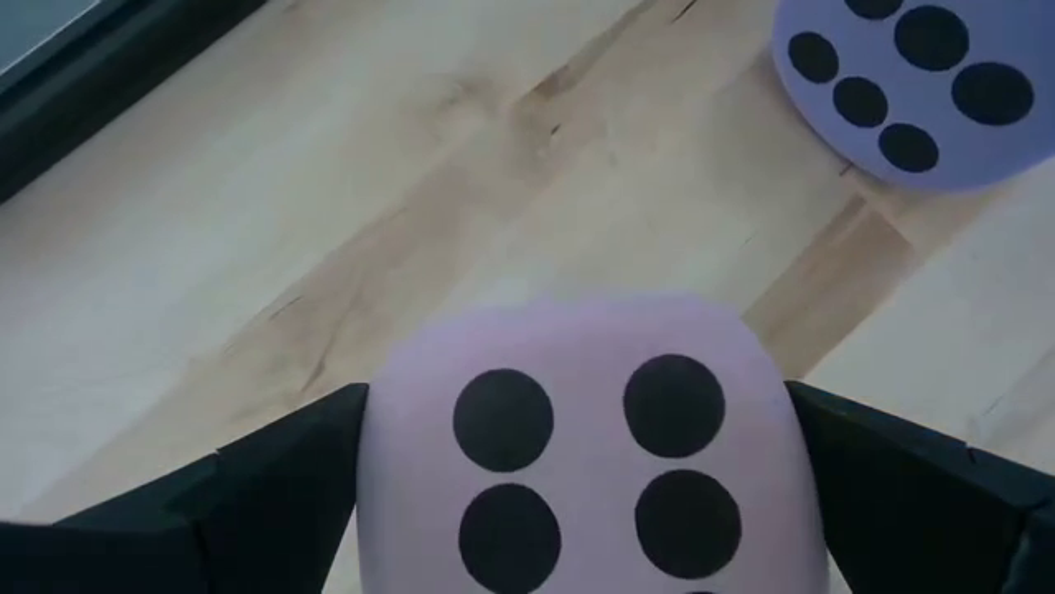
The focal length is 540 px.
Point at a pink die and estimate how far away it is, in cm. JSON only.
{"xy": [584, 462], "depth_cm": 7.3}
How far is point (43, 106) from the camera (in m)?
0.173
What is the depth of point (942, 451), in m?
0.073
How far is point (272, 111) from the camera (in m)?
0.184
